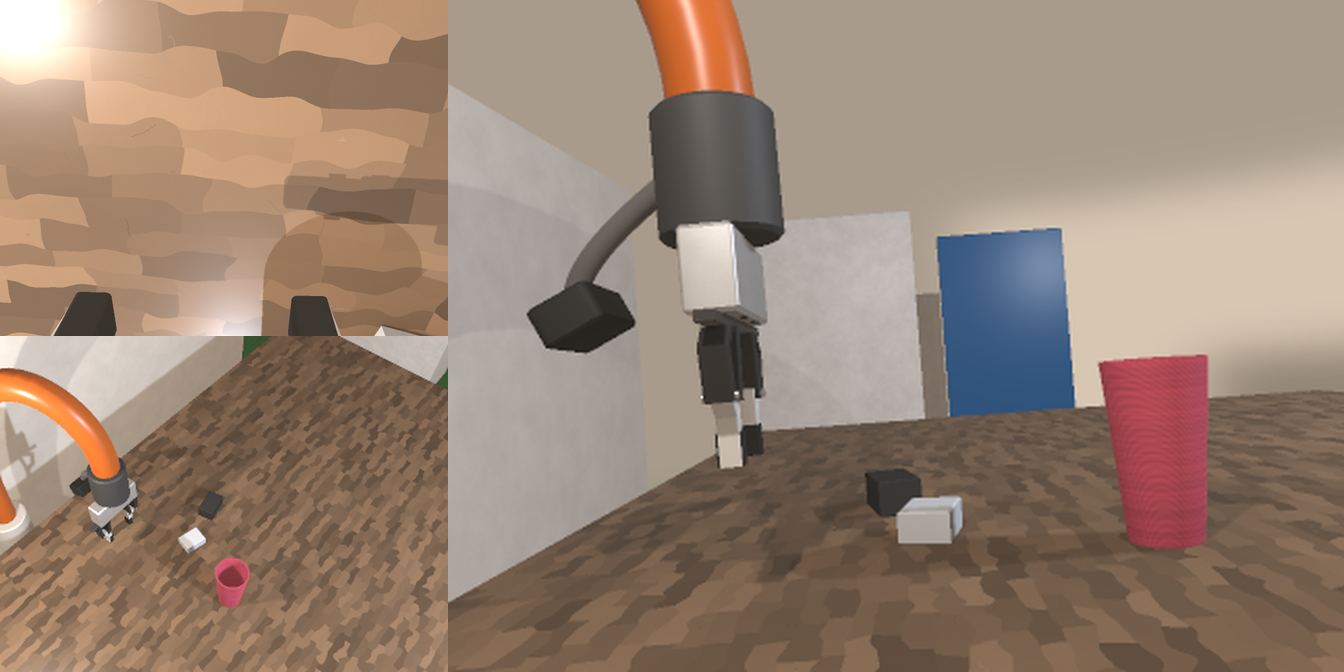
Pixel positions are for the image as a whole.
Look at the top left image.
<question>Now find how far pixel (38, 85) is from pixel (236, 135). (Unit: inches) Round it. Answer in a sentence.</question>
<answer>It's about 3in.</answer>
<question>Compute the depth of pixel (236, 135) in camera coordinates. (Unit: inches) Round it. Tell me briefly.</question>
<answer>Estimated at 6in.</answer>
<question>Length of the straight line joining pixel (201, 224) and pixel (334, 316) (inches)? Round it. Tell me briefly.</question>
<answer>Looks like 4in.</answer>
